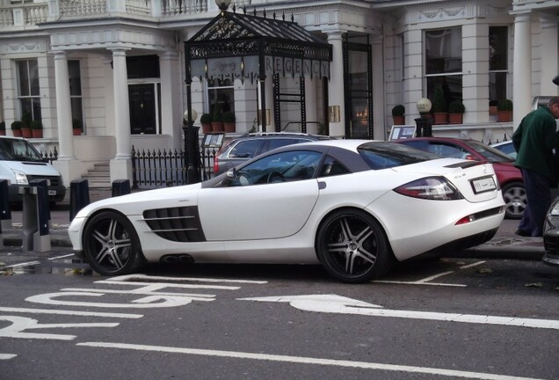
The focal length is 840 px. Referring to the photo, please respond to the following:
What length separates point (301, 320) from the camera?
7.07 m

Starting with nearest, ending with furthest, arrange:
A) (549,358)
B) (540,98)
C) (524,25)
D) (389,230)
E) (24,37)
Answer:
1. (549,358)
2. (389,230)
3. (540,98)
4. (524,25)
5. (24,37)

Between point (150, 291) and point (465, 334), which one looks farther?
point (150, 291)

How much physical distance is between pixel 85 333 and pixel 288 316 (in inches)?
67.1

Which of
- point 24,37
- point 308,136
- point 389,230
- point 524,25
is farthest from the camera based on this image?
point 24,37

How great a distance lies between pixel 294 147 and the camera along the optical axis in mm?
9102

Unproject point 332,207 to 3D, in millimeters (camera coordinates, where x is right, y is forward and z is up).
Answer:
(536, 8500, -173)

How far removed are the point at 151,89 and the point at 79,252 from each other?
18479 mm

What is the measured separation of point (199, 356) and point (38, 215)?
6702 millimetres

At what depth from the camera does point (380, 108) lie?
23984 mm

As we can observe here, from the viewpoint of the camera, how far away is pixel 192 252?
9.34 m

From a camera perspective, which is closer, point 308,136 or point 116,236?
point 116,236

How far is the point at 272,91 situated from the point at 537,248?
606 inches

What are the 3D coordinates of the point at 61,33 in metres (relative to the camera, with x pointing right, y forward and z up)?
(-6.52, 25.19, 4.66)

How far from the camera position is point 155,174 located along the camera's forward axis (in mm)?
23625

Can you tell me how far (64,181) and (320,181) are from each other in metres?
18.6

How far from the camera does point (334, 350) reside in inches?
241

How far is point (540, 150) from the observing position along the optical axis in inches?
402

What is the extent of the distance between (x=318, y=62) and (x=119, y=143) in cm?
695

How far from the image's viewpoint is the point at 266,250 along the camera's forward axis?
893 centimetres

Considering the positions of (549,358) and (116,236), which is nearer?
(549,358)

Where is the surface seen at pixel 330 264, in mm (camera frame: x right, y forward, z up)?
(522, 8570, -754)

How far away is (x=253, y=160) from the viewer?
9250 mm
